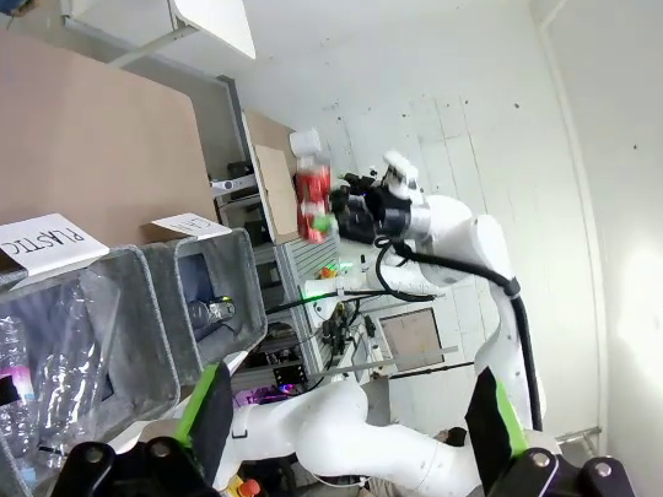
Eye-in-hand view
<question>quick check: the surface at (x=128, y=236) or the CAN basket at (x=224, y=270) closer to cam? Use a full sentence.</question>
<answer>Between the surface at (x=128, y=236) and the CAN basket at (x=224, y=270), the one that comes first in depth is the surface at (x=128, y=236).</answer>
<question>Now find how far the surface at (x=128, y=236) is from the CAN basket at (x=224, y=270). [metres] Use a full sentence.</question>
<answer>In the real scene, the CAN basket at (x=224, y=270) and the surface at (x=128, y=236) are separated by 0.23 m, point to point.</answer>
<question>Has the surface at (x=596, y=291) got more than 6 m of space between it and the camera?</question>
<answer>no</answer>
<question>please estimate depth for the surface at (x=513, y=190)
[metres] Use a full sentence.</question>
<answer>Looking through the camera, the surface at (x=513, y=190) is about 2.69 m away.</answer>
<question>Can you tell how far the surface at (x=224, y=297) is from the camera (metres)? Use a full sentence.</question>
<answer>The range from the camera to the surface at (x=224, y=297) is 0.82 m.</answer>
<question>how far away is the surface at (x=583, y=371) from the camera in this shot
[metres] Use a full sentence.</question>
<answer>The picture puts the surface at (x=583, y=371) at a depth of 2.83 m.</answer>
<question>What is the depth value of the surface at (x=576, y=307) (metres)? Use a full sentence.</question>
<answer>The distance from the camera to the surface at (x=576, y=307) is 2.75 m.</answer>
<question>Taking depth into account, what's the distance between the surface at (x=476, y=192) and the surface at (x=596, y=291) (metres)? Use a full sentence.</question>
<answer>A straight line from the surface at (x=476, y=192) to the surface at (x=596, y=291) would be 1.11 m long.</answer>
